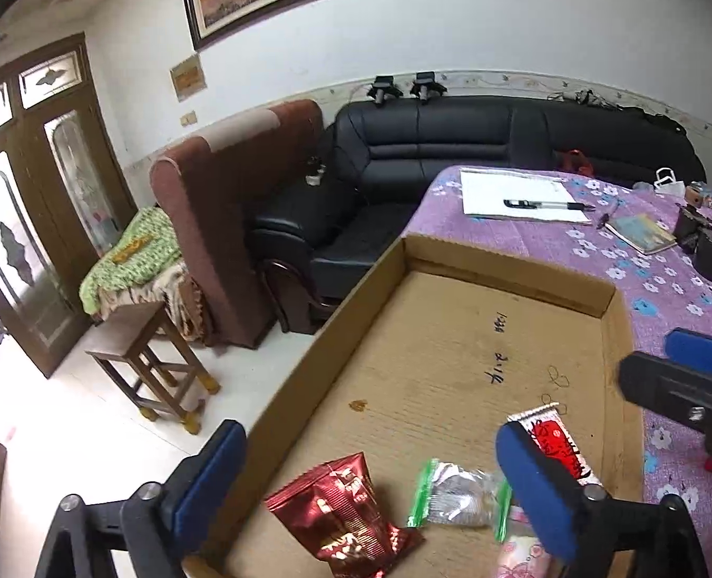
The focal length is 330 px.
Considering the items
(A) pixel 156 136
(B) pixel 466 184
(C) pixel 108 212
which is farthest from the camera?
(C) pixel 108 212

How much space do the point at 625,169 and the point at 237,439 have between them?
1588mm

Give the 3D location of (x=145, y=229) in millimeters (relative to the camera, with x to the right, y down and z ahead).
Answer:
(-1508, -473, 1947)

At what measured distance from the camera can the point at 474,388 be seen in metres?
0.20

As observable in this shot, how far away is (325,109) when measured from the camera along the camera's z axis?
1.60m

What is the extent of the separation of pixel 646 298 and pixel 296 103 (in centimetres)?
167.5

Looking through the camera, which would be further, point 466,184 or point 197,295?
point 197,295

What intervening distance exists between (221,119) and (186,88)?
0.42 m

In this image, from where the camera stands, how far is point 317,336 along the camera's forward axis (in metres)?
0.20

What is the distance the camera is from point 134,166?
2.30m

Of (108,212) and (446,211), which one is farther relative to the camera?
(108,212)

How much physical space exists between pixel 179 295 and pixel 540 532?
4.728 feet

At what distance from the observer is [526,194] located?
1.458 ft

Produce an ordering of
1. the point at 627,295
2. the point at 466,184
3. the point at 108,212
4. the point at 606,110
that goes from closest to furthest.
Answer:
the point at 627,295 → the point at 466,184 → the point at 606,110 → the point at 108,212

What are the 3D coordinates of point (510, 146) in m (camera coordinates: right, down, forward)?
(0.624, -0.616, 1.145)

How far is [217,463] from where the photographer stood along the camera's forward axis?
79 millimetres

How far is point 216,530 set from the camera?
0.13 meters

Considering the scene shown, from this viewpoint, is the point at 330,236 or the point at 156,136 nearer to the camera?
the point at 330,236

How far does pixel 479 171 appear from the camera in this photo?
52.5 centimetres

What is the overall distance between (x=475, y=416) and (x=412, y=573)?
10.3 cm

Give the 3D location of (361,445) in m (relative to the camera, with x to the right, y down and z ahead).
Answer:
(0.003, 0.093, 0.177)

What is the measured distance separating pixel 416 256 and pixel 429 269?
1.8 centimetres

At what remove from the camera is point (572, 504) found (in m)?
0.05
